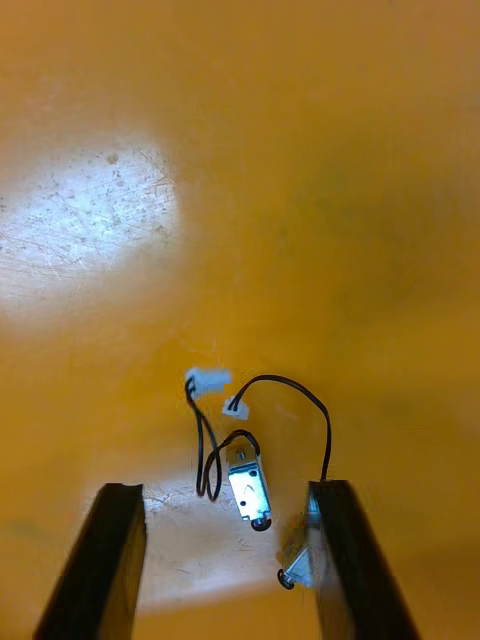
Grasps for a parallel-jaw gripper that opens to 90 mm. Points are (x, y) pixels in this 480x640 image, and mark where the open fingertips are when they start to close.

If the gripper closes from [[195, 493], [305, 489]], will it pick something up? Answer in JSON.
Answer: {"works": true}

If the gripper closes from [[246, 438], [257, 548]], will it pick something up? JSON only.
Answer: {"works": false, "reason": "slips"}

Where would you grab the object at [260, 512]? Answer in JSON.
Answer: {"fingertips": [[208, 507], [300, 481]]}

